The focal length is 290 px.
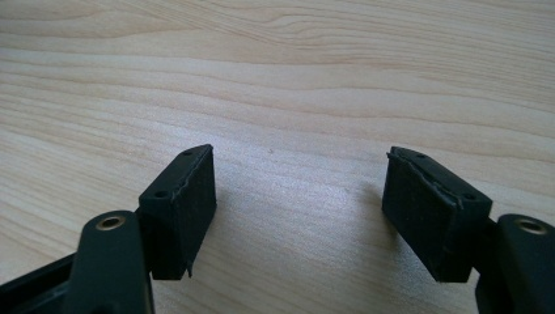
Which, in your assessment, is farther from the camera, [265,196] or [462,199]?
[265,196]

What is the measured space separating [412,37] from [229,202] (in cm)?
13.3

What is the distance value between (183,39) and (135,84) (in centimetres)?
3.6

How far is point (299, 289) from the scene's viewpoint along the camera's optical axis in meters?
0.096

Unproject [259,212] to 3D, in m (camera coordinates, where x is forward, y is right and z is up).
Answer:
(0.108, -0.007, -0.021)

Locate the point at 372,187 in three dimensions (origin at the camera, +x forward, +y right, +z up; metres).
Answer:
(0.114, 0.038, -0.012)

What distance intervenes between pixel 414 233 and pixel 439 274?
1.2cm

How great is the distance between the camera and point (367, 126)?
0.128 meters

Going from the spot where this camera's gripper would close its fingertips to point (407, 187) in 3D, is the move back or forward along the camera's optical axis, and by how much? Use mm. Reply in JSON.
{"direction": "back", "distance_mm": 30}

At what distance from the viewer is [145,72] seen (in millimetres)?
140

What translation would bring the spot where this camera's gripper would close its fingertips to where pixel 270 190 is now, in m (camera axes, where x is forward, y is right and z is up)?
(0.000, -0.011, -0.007)

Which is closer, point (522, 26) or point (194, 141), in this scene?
point (194, 141)

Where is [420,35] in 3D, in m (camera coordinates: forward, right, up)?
(0.156, 0.079, 0.067)

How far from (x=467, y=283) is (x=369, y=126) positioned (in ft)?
0.225

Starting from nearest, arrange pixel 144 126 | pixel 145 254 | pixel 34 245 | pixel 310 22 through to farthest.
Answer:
pixel 145 254
pixel 34 245
pixel 144 126
pixel 310 22

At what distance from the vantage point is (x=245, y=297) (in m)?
0.095

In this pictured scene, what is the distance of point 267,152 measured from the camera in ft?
0.396

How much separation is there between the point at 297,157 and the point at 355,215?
0.032 meters

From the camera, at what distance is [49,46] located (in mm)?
147

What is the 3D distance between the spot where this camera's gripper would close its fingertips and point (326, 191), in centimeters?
1.3

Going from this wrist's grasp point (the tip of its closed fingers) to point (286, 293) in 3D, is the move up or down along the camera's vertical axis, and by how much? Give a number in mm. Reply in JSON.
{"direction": "down", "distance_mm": 40}

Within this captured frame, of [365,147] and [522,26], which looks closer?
[365,147]

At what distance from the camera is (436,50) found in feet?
0.495

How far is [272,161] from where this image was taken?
0.119 metres

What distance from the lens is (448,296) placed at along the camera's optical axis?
9.6 cm

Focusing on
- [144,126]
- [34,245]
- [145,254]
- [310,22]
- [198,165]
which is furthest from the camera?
[310,22]

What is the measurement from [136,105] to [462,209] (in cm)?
13.1
